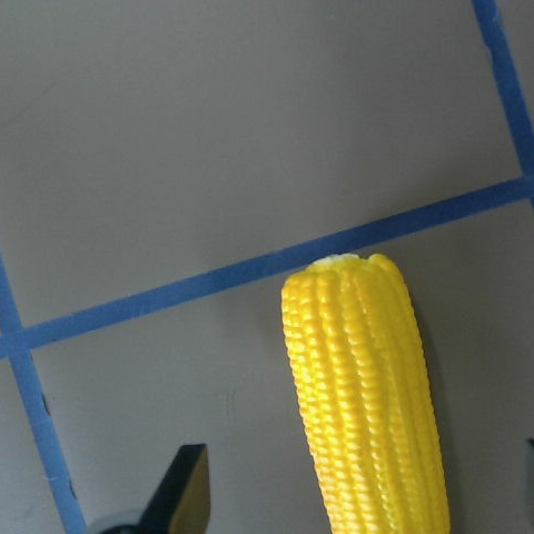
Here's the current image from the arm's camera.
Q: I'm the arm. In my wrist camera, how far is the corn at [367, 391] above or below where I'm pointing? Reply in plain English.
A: The vertical component of the corn at [367, 391]'s offset from the gripper axis, in the wrist image, is 1.1 centimeters up.
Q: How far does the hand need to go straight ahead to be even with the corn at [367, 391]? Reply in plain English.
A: In the pointing direction, the distance still to close between the jaws and the corn at [367, 391] is 2.6 centimeters.
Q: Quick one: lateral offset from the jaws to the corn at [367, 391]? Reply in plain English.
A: With respect to the gripper tips, the lateral displacement of the corn at [367, 391] is 0.4 centimeters right.
